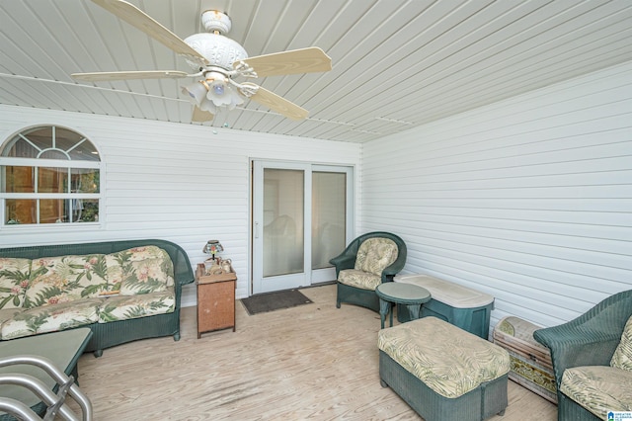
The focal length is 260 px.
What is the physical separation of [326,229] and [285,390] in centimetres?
314

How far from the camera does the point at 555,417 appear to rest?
2.02 meters

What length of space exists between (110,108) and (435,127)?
4.23 meters

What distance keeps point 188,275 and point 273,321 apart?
4.12 ft

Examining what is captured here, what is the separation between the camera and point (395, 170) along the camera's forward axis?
4.41 meters

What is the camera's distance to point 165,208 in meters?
3.89

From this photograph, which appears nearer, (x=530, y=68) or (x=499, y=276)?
(x=530, y=68)

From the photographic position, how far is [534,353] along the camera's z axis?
7.46ft

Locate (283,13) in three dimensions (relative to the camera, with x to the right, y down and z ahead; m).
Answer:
(-0.19, -1.18, 1.58)

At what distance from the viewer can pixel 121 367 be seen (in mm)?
2588

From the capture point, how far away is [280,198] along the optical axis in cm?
471

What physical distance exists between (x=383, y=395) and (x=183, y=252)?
3.01 metres

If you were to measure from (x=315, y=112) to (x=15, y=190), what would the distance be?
3.83m

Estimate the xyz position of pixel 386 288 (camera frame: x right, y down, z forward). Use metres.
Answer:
(0.83, 0.91, 3.12)

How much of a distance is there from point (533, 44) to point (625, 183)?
54.7 inches

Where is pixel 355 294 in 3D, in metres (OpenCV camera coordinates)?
(0.57, 1.24, 3.88)

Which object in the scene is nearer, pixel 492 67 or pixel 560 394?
pixel 560 394

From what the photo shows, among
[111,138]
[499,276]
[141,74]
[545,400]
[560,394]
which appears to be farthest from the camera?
[111,138]

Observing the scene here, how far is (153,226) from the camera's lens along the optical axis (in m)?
3.83

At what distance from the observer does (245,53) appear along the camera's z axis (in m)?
1.55

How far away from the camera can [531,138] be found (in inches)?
106

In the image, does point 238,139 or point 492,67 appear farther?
point 238,139

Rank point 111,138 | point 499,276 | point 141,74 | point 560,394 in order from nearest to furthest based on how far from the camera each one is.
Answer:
point 141,74 → point 560,394 → point 499,276 → point 111,138
